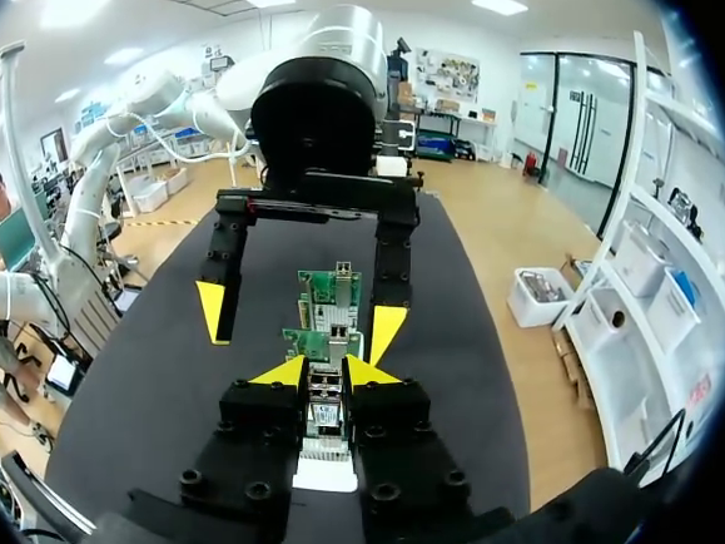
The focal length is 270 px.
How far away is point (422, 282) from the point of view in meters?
0.48

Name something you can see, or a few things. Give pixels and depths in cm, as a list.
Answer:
- board [329,291]: 28.0 cm
- module [324,409]: 10.9 cm

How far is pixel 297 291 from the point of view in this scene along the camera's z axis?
17.78 inches

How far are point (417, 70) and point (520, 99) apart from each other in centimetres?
189.9

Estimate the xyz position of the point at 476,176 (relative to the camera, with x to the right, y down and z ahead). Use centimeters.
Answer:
(158.8, -129.1, 324.0)

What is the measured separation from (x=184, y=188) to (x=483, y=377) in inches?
145.20

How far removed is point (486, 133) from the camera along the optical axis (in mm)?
3773

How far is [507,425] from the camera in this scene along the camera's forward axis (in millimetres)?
263

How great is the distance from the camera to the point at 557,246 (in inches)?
79.93

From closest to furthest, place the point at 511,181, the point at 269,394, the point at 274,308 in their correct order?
1. the point at 269,394
2. the point at 274,308
3. the point at 511,181

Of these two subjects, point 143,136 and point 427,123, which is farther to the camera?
point 427,123

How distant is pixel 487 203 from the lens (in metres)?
2.56

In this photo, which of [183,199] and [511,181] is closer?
[183,199]

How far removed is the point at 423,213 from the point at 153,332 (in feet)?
2.21

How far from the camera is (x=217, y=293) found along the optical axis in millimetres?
145

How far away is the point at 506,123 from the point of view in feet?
11.69

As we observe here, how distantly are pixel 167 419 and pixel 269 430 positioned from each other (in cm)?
32.4

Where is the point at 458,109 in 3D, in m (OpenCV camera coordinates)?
(1.625, -2.586, 3.507)
